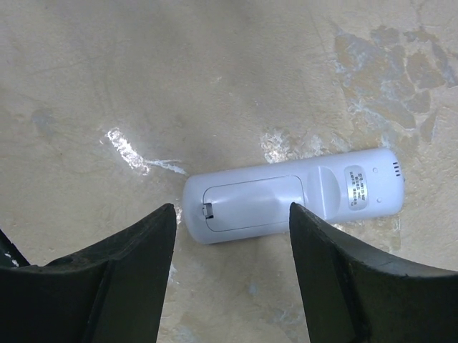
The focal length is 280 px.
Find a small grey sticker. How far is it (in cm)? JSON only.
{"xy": [355, 176], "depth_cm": 17.2}
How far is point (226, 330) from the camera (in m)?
0.194
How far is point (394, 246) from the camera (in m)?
0.194
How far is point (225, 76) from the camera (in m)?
0.192
